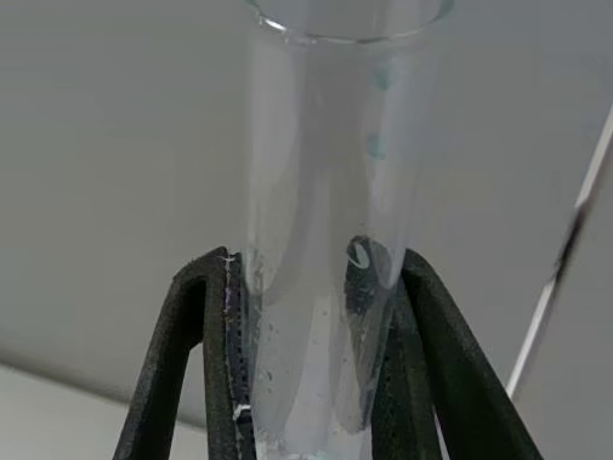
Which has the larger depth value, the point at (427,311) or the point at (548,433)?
The point at (548,433)
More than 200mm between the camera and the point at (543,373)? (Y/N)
Y
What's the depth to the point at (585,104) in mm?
299mm
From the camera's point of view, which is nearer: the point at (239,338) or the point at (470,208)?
The point at (239,338)
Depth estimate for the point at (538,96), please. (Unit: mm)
302mm
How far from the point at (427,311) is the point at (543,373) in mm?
226mm
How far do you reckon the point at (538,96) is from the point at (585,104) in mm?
17mm
